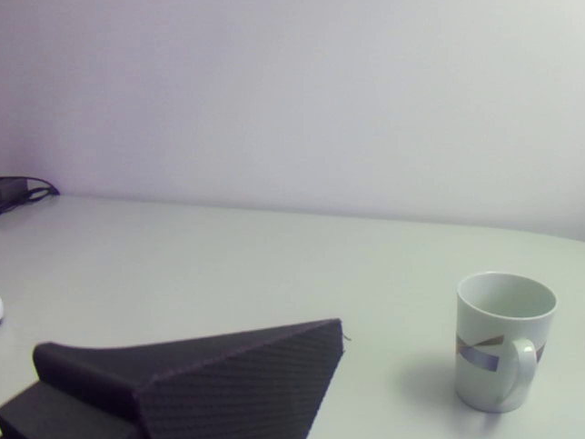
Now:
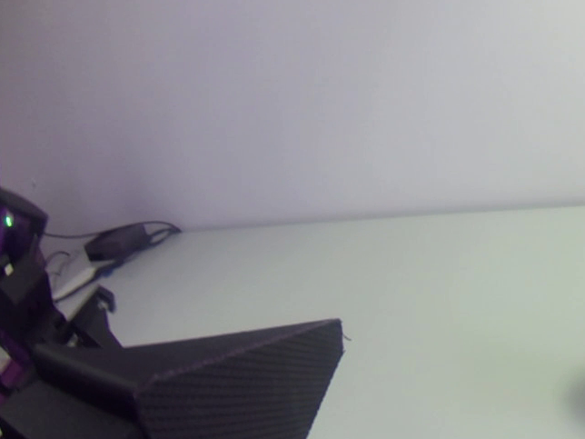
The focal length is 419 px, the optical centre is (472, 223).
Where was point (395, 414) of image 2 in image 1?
hidden
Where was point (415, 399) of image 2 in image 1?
hidden
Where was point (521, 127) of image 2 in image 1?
[396, 136]
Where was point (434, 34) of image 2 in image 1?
[333, 34]
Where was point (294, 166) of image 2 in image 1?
[177, 142]
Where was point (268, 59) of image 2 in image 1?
[178, 30]
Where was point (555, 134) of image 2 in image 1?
[427, 147]
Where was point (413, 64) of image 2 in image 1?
[307, 59]
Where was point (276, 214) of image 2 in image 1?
[151, 190]
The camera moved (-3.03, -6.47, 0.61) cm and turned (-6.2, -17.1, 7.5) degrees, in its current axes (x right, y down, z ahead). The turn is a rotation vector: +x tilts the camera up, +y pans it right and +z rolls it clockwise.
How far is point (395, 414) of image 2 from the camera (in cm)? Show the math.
Same point in image 1: hidden, so can't triangulate
Depth by eye ≈ 36.8 cm
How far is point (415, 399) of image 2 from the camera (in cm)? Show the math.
Same point in image 1: hidden, so can't triangulate
Depth by eye ≈ 38.4 cm
